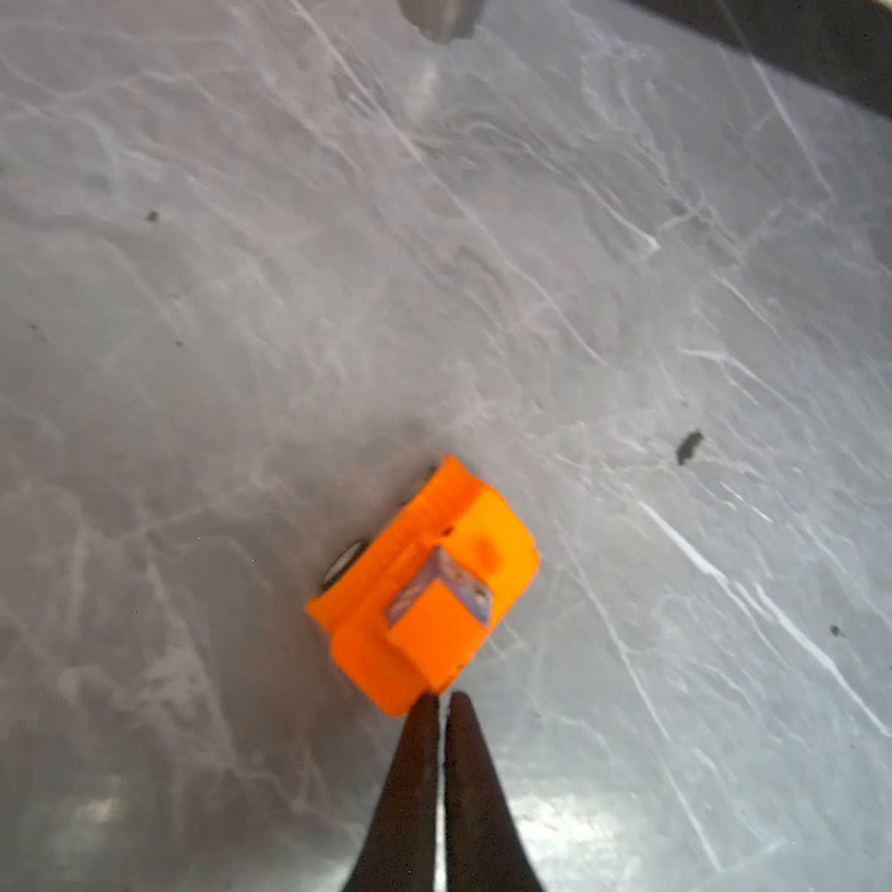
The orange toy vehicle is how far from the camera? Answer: 0.082 meters
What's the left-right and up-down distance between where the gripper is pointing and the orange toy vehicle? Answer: 0.004 meters to the left, 0.029 meters up
